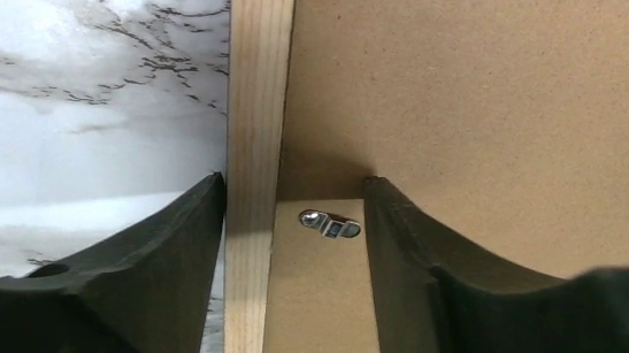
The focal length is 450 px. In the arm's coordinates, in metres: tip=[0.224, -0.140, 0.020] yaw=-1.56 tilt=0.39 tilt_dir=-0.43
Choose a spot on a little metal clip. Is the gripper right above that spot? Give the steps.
Little metal clip: pixel (330, 224)
Spot straight below the gripper: (295, 178)
Gap right in the image ≈ 0.012 m
Gap up in the image ≈ -0.023 m
Image right, in the arm's axes = (cos(yaw), sin(yaw)) = (cos(-1.56), sin(-1.56)) = (0.011, -1.000)
Image up, in the arm's axes = (-sin(yaw), cos(yaw)) = (1.000, 0.011)
Move = gap right × image right + gap up × image up = 0.012 × (0.011, -1.000) + (-0.023) × (1.000, 0.011) = (-0.023, -0.012) m
Goal = tip + move = (0.224, -0.140) + (-0.023, -0.012) = (0.201, -0.152) m
Length of the move = √((-0.023)² + (-0.012)²) = 0.026 m
Lined up (within 0.02 m)? 0.026 ≥ 0.02, so no
